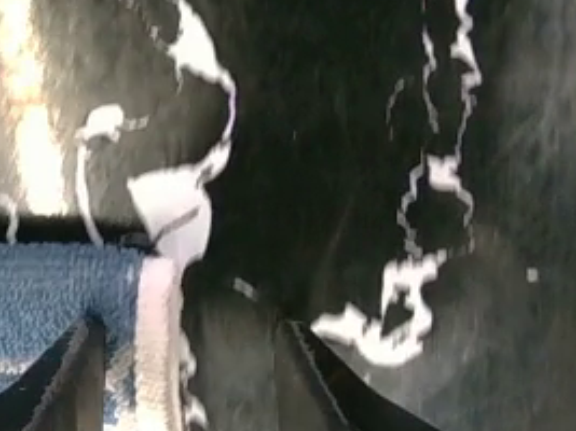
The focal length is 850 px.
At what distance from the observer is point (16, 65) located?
0.449 feet

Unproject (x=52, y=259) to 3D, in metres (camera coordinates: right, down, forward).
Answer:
(-0.041, 0.008, 0.143)

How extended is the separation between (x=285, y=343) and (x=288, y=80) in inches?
1.65

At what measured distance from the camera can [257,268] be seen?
0.149 metres

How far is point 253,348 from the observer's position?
0.156m

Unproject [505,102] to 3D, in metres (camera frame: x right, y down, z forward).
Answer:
(0.034, -0.018, 0.137)

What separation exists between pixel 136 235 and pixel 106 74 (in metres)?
0.029

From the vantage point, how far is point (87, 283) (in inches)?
5.60

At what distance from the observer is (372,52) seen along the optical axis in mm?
134

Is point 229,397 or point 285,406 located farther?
point 229,397

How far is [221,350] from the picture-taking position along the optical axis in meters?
0.156

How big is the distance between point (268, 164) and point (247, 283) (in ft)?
0.074

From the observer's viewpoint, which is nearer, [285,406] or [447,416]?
[285,406]

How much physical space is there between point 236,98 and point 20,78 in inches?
1.42

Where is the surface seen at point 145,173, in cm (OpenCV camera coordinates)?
(-2.5, -0.7, 14.3)

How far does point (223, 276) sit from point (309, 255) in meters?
0.016

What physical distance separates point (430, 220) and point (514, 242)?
1.4 centimetres

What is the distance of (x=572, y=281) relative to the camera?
0.148 metres

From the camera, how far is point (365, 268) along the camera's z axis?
0.148 meters

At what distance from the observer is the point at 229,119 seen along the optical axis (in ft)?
0.457
